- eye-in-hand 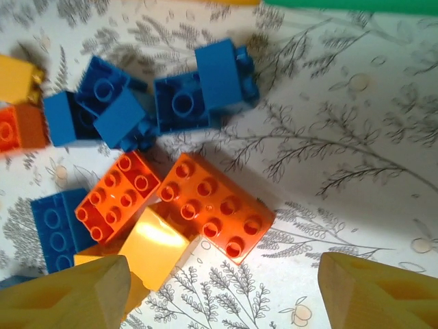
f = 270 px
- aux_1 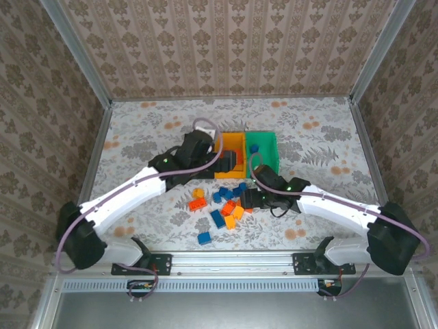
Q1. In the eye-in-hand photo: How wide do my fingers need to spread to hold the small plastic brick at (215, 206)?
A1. 33 millimeters.

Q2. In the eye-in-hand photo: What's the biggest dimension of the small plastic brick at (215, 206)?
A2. 62 millimeters.

